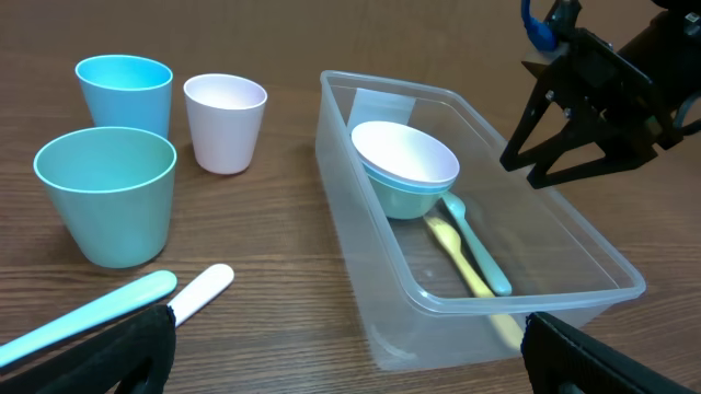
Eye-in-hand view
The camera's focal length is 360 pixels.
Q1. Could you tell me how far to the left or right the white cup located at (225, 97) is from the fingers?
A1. Left by 0.133 m

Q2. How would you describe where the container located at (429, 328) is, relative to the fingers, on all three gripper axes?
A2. Right by 0.045 m, down by 0.083 m, forward by 0.078 m

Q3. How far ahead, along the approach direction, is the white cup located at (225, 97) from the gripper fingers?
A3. 0.308 m

